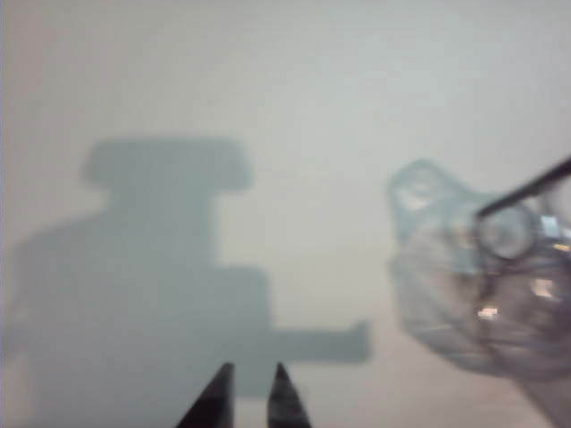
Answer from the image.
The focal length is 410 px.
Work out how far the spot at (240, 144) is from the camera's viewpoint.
22 cm.
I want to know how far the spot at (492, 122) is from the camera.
20 cm.
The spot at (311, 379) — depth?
21 cm.
